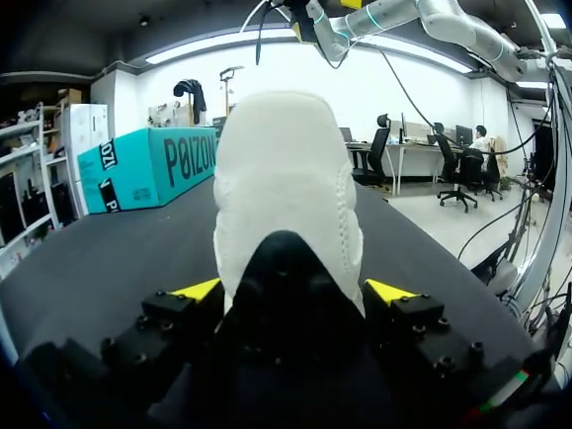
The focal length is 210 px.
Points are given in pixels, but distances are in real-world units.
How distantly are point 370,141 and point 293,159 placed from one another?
3.404m

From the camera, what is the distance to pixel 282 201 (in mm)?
66

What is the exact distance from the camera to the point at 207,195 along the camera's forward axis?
40.9 centimetres

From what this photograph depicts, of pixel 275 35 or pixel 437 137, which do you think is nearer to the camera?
pixel 437 137

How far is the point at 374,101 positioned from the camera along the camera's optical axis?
2735 millimetres

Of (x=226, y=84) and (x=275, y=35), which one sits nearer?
(x=226, y=84)

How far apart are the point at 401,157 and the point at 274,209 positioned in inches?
127.45

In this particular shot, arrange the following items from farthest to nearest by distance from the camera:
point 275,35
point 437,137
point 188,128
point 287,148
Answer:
point 275,35, point 437,137, point 188,128, point 287,148

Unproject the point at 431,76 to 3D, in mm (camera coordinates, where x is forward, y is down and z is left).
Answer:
(2373, -2417, -2539)

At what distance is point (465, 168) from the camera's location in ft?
5.840

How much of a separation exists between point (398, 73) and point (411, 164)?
158.3 cm

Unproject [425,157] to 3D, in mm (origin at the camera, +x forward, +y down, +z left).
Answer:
(2950, -985, -2426)

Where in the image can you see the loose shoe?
(284,195)

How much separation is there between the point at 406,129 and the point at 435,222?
1.905m

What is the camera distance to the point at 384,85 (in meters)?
2.608

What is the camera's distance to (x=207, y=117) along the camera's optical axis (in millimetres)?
2833

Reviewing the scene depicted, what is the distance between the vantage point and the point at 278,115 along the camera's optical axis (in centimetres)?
6.4

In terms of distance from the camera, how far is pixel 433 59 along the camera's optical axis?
84.64 inches
